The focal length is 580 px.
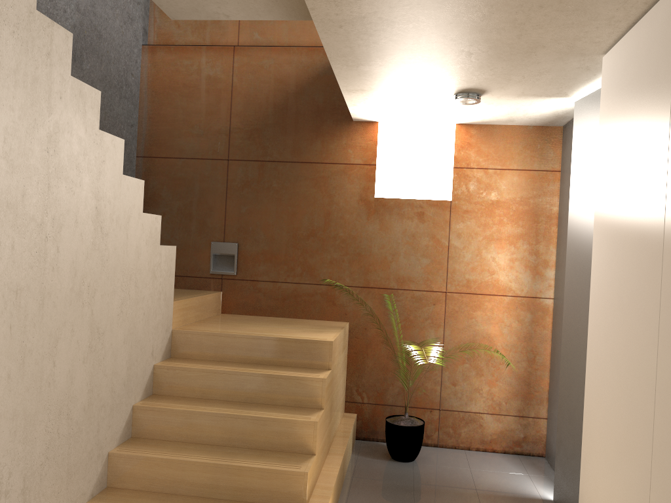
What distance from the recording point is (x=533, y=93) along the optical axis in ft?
11.8

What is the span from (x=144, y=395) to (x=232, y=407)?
534 mm

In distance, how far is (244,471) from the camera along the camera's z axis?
115 inches

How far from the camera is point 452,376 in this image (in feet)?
14.8

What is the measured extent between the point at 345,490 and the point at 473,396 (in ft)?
4.51

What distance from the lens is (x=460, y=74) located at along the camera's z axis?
130 inches

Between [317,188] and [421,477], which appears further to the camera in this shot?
[317,188]

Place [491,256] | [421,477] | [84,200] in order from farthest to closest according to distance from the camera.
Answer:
[491,256]
[421,477]
[84,200]

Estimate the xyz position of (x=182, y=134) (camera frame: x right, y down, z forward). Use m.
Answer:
(-1.26, -0.96, 4.79)

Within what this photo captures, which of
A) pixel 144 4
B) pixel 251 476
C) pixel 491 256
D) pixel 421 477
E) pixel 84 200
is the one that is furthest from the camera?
pixel 144 4

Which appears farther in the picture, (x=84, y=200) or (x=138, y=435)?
(x=138, y=435)

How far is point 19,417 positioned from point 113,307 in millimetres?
787

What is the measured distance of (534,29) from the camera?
8.51 ft

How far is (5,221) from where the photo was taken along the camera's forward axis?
2.15 meters

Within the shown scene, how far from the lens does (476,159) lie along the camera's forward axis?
14.8ft

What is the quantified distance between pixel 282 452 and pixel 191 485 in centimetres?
49

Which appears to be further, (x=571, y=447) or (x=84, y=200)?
(x=571, y=447)

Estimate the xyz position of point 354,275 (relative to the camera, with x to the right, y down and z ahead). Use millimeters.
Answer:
(148, 190, 4611)

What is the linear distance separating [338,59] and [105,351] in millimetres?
1952

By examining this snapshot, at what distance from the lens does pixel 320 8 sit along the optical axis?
8.19 ft

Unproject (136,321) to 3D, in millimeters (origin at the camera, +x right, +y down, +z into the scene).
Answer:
(-1111, 394, 3248)

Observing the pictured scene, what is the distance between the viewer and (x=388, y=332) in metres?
4.58

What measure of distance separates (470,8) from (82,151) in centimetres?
180
